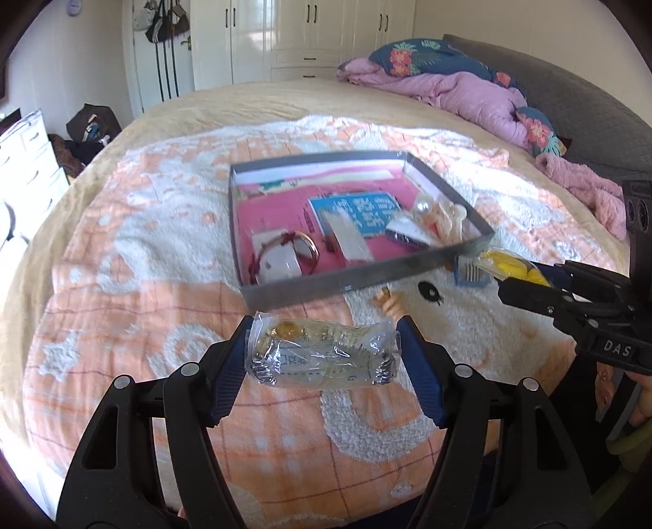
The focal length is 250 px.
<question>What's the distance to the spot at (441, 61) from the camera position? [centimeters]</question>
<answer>89.4</answer>
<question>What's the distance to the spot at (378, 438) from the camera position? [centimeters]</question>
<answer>14.7</answer>
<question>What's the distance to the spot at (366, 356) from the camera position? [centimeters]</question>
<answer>9.4</answer>
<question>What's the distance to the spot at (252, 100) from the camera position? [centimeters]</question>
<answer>82.1</answer>
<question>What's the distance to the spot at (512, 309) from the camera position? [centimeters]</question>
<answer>22.2</answer>
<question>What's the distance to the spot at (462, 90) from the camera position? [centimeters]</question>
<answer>87.0</answer>
